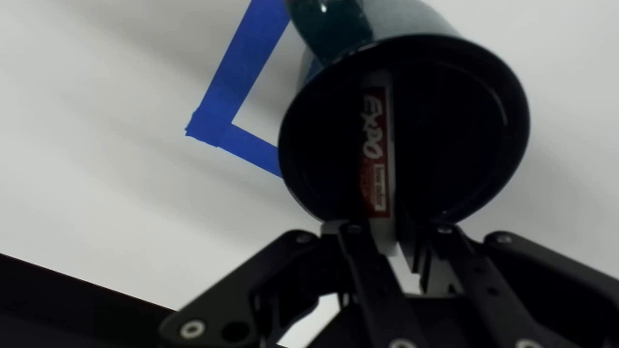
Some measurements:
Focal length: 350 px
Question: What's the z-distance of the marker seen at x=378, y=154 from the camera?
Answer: 16.4 cm

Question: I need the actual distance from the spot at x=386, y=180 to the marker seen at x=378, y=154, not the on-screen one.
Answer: 1.2 cm

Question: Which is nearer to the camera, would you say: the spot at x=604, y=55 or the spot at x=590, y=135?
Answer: the spot at x=604, y=55

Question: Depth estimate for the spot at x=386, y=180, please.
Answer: 16.3 cm

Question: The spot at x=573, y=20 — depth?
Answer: 20.0 cm

